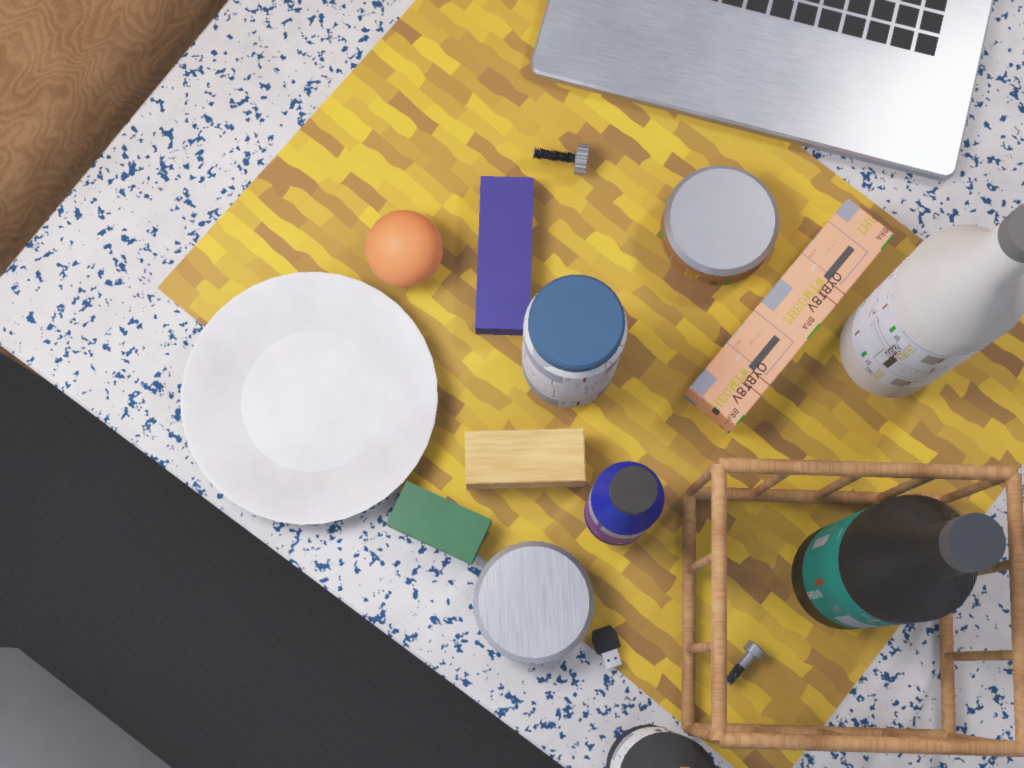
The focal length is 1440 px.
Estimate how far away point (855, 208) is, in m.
1.057
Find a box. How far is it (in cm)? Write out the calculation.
Location: (788, 316)
Edges: (706, 414), (870, 215)
Span in the image = sqrt((870 - 706)^2 + (414 - 215)^2) = 258 px
True span ≈ 19.0 cm
Distance = focal length * true span / span in the image = 1440 * 19.0 / 258 = 106.0 cm
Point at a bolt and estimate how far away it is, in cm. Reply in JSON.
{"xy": [566, 157], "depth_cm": 108.8}
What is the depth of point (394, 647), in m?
1.740
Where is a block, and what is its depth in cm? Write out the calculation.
Location: (439, 522)
Edges: (396, 503), (482, 542)
Span in the image = sqrt((482 - 396)^2 + (542 - 503)^2) = 94 px
True span ≈ 6.7 cm
Distance = focal length * true span / span in the image = 1440 * 6.7 / 94 = 102.6 cm
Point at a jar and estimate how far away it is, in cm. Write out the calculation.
Location: (572, 340)
Edges: (524, 324), (619, 356)
Span in the image = sqrt((619 - 524)^2 + (356 - 324)^2) = 100 px
True span ≈ 6.6 cm
Distance = focal length * true span / span in the image = 1440 * 6.6 / 100 = 95.0 cm
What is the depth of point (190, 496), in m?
1.774
